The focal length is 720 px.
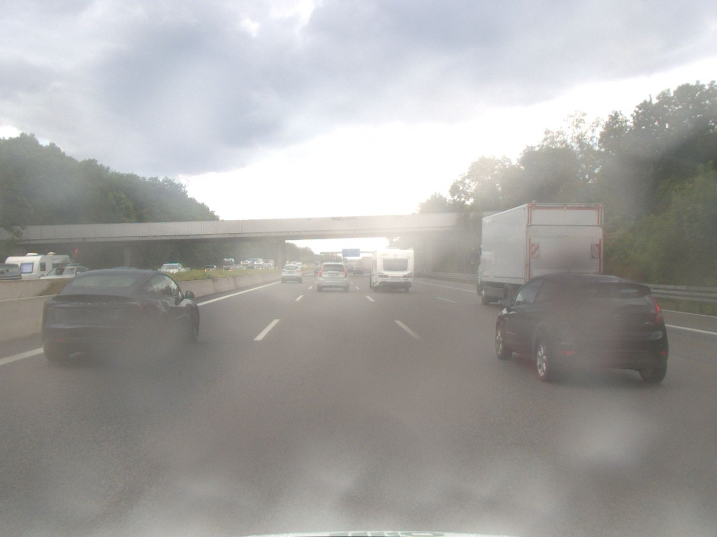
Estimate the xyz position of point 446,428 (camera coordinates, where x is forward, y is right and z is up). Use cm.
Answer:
(682, 82, -143)

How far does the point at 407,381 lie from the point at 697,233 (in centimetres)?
2792

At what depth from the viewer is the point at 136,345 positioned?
31.5 feet

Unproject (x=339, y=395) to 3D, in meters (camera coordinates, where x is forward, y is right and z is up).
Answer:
(8.51, -0.22, -1.42)

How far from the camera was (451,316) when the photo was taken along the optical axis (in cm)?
2249

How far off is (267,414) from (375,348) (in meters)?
6.37

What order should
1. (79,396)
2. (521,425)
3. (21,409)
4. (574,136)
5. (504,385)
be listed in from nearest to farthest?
(521,425) → (21,409) → (79,396) → (504,385) → (574,136)

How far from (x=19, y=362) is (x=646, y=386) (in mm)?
7754

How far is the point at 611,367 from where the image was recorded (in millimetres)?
8320

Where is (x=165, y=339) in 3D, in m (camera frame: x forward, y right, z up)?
(12.43, -3.33, -1.17)

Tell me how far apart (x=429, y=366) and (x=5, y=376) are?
19.4 feet

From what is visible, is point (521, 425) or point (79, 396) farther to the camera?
point (79, 396)

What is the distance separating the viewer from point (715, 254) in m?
32.7

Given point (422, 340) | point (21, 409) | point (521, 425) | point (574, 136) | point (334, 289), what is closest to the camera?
point (521, 425)

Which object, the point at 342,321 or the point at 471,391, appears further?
the point at 342,321

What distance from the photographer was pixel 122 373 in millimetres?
9331

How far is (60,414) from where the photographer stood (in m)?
7.28

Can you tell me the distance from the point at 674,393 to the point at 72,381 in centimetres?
735

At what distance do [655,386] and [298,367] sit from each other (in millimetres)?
4968

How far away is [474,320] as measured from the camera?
20.5 m

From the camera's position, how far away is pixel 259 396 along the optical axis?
845cm

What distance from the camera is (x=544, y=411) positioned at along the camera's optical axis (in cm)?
779

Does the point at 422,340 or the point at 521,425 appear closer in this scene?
the point at 521,425
